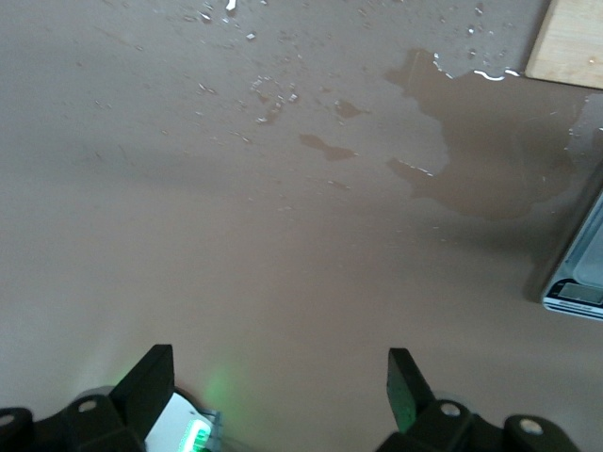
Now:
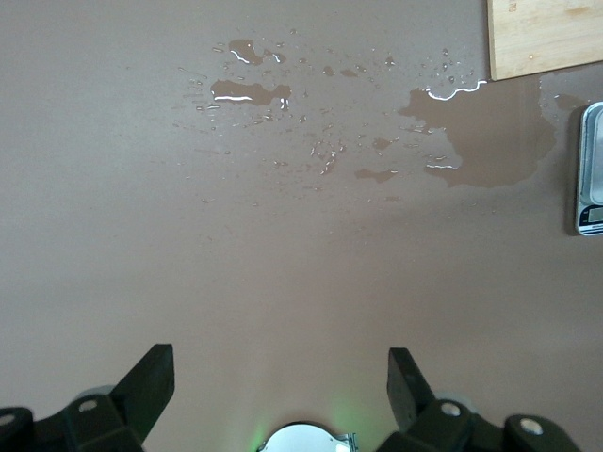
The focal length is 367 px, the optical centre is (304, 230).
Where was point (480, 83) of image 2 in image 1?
[507, 73]
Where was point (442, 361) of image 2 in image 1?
[336, 377]
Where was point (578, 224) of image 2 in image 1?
[546, 294]
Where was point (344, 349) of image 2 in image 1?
[232, 332]
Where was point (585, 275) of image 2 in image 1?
[527, 346]
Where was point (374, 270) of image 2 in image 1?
[290, 261]
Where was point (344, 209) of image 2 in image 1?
[274, 177]
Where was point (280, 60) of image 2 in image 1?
out of view
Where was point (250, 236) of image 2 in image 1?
[148, 170]
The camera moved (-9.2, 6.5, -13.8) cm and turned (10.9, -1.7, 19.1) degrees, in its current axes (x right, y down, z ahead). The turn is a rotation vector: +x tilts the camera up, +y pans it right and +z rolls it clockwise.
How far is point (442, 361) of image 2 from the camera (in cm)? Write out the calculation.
In image 1: (336, 377)
Lens distortion: small
Without the rotation = (336, 377) rotated by (-10.9, 1.7, -19.1) degrees = (414, 442)
Disparity in y = 442 - 361 = 81 px
Pixels from centre = 442 - 230 = 212 px
Depth = (focal length * move down - pixels from centre * move ahead) / disparity = (367 * 6.5 - 212 * (-13.8)) / 81 = (2385.5 - (-2925.6)) / 81 = 5311.1 / 81 = 65.6 cm
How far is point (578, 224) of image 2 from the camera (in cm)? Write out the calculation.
In image 1: (546, 294)
Lens distortion: small
Without the rotation = (546, 294) rotated by (-10.9, 1.7, -19.1) degrees = (590, 279)
Disparity in y = 279 - 224 = 55 px
Pixels from centre = 279 - 230 = 49 px
Depth = (focal length * move down - pixels from centre * move ahead) / disparity = (367 * 6.5 - 49 * (-13.8)) / 55 = (2385.5 - (-676.2)) / 55 = 3061.7 / 55 = 55.7 cm
